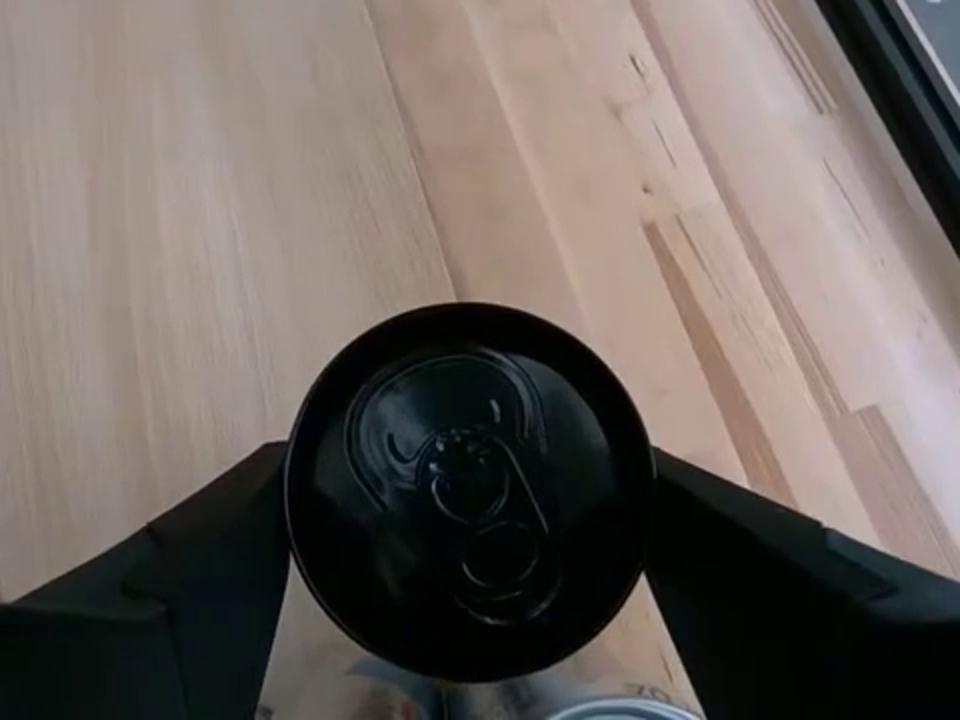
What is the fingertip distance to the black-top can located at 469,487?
14 mm
